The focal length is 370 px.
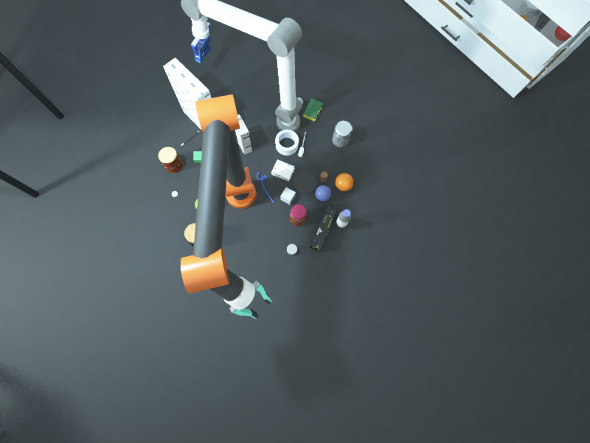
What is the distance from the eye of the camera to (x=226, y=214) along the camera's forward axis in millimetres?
1572

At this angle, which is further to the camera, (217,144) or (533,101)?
(533,101)

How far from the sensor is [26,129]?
165.7 centimetres

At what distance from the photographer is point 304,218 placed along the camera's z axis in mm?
1492

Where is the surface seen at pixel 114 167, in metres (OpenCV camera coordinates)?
(-0.786, -0.233, 1.617)

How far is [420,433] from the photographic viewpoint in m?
1.354

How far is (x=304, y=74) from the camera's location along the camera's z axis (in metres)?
1.788

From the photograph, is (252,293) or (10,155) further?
(10,155)

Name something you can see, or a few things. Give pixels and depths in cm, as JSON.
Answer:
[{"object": "ball", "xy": [323, 193], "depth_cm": 154.4}, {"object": "box", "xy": [202, 49], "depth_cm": 155.1}]

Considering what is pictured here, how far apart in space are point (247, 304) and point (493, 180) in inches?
49.69

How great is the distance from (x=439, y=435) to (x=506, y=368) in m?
0.367

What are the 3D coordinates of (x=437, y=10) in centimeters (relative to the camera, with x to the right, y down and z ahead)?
(69.5, -102.5, 180.5)

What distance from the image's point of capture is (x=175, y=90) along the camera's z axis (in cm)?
154.1

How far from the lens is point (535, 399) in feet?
4.594

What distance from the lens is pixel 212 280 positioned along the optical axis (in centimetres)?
94.9

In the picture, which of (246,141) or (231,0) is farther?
(231,0)

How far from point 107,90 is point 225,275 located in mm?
1285

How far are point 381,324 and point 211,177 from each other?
902 millimetres
